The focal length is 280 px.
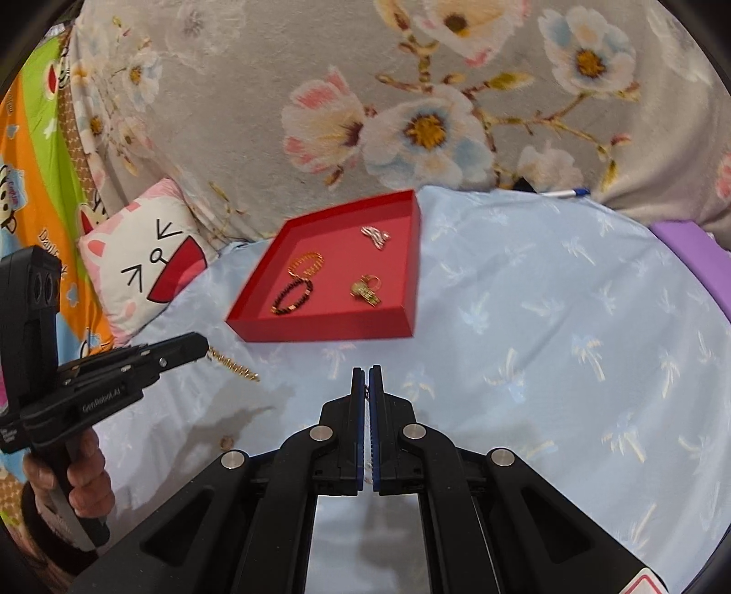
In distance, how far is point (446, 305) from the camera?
0.307m

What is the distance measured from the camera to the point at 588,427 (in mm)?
157

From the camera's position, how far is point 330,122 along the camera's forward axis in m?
0.406

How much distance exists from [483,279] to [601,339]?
156 mm

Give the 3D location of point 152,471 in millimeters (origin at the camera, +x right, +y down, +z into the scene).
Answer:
(-264, 202, 227)

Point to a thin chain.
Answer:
[366,393]

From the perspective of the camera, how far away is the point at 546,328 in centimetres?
24.3

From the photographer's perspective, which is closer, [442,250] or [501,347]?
[501,347]

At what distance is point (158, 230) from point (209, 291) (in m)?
0.237

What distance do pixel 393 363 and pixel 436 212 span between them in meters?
0.264

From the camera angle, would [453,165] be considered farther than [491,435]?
Yes

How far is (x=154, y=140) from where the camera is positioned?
18.01 inches

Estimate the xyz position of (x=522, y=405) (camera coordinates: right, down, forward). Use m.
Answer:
(0.126, 0.080, 0.196)

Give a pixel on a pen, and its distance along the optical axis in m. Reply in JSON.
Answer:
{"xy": [566, 193], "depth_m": 0.377}

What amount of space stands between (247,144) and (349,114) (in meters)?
0.220

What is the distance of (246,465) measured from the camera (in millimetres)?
62

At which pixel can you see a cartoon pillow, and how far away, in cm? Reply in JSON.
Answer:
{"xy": [146, 265], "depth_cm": 51.8}

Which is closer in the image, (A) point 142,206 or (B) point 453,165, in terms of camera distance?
(B) point 453,165

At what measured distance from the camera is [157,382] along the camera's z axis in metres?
0.357

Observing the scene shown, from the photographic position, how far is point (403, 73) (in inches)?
12.21
